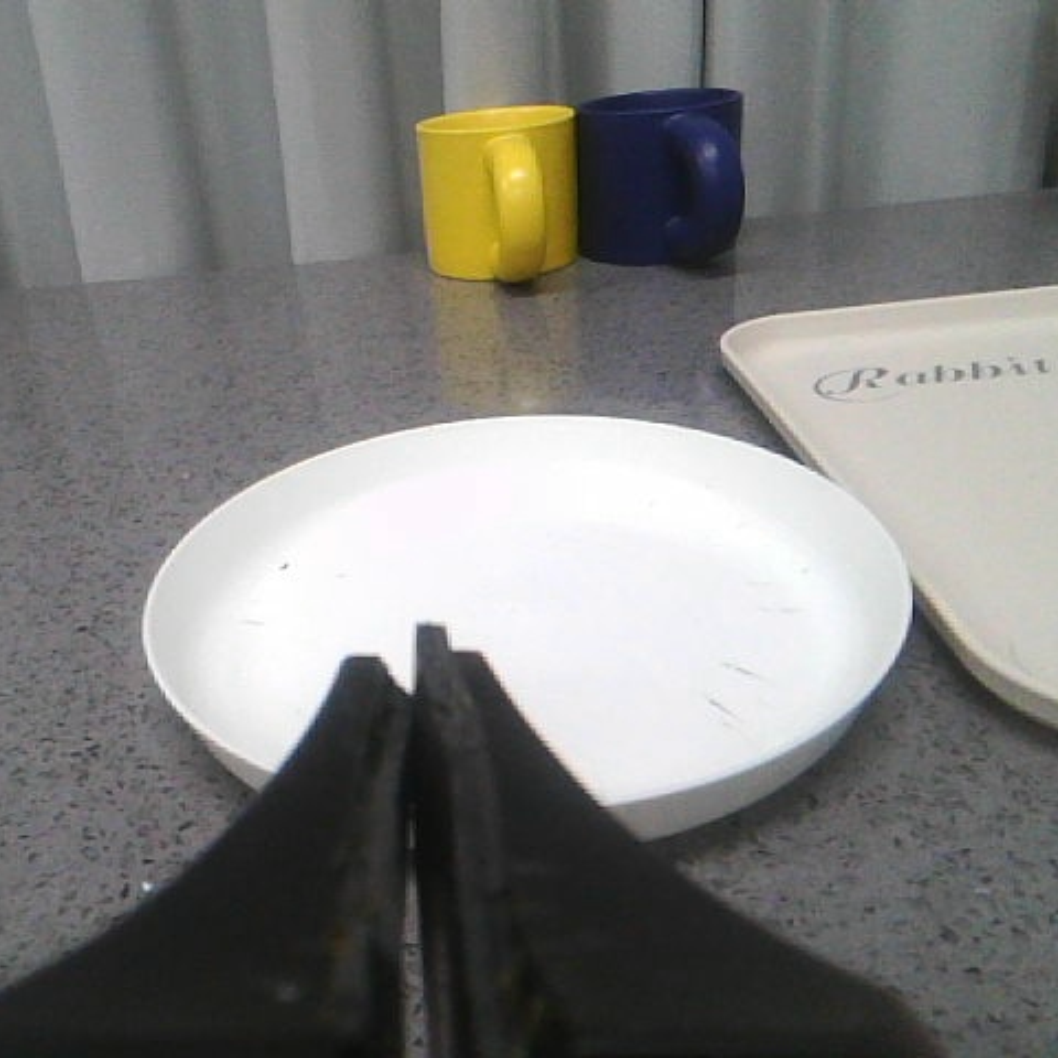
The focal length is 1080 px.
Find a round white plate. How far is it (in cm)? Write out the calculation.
Position in the image: (686, 607)
Edge pixels: (161, 566), (893, 661)
Size in the image = √((893 − 161)² + (661 − 566)²) = 738 px
True size ≈ 17.9 cm
Distance from the camera = focal length × true size ÷ size in the image = 1080 × 17.9 ÷ 738 = 26.2 cm
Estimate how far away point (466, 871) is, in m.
0.081
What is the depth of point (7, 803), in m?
0.239
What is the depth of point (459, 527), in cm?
33.2
